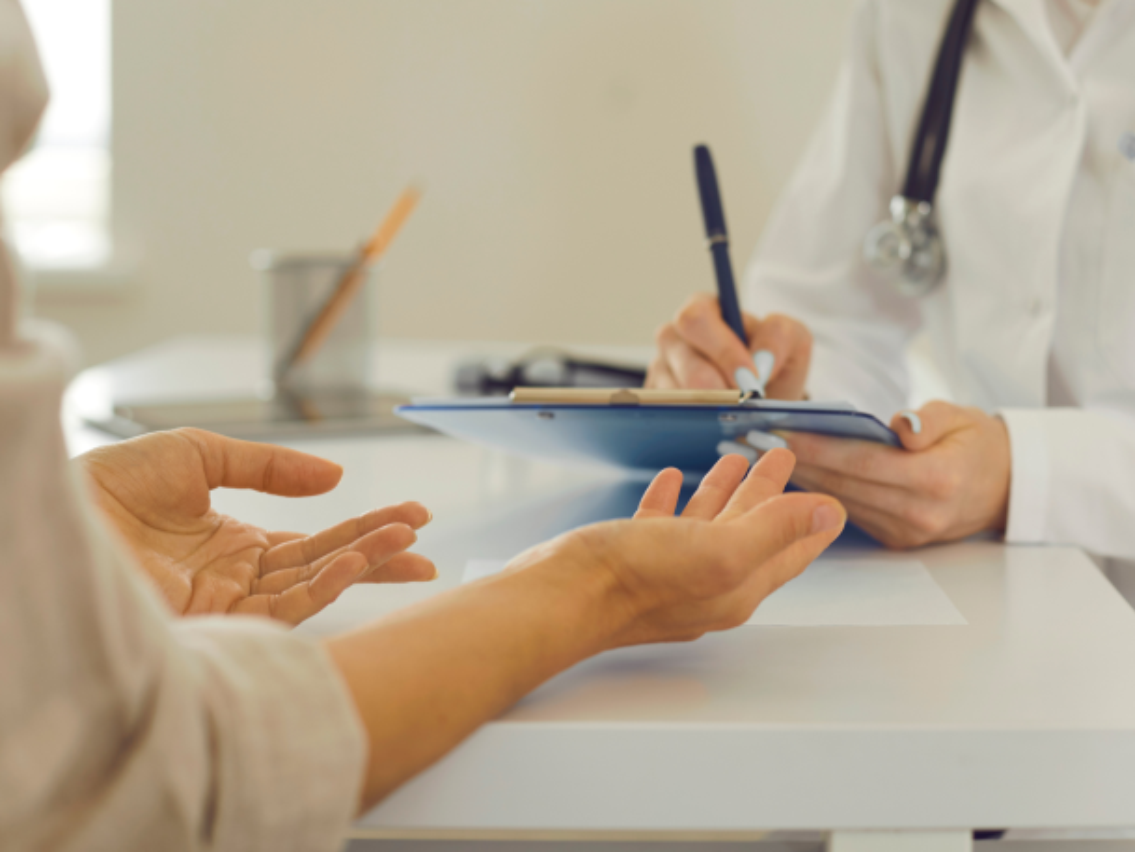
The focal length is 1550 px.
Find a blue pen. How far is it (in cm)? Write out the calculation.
Location: (722, 258)
Opposite edges: (699, 146), (750, 392)
Size in pixels = √((750 − 699)² + (392 − 146)²) = 251 px
Physical size ≈ 13.3 cm
Depth = focal length × physical size / size in pixels = 1550 × 13.3 / 251 = 82.1 cm
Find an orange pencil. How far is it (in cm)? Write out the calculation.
Location: (351, 282)
Opposite edges: (284, 377), (416, 189)
Size in pixels = √((416 − 284)² + (377 − 189)²) = 230 px
Physical size ≈ 15.5 cm
Depth = focal length × physical size / size in pixels = 1550 × 15.5 / 230 = 104.5 cm
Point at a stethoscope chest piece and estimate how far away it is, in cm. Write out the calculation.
Location: (906, 247)
Opposite edges: (897, 196), (917, 295)
Size in pixels = √((917 − 897)² + (295 − 196)²) = 101 px
Physical size ≈ 6.0 cm
Depth = focal length × physical size / size in pixels = 1550 × 6.0 / 101 = 92.1 cm
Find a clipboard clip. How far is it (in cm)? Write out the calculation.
Location: (629, 396)
Opposite edges: (509, 396), (757, 396)
Size in pixels = 757 − 509 = 248 px
Physical size ≈ 10.0 cm
Depth = focal length × physical size / size in pixels = 1550 × 10.0 / 248 = 62.5 cm
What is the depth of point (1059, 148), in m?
0.856
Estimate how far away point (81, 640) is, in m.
0.424
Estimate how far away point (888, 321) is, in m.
1.038
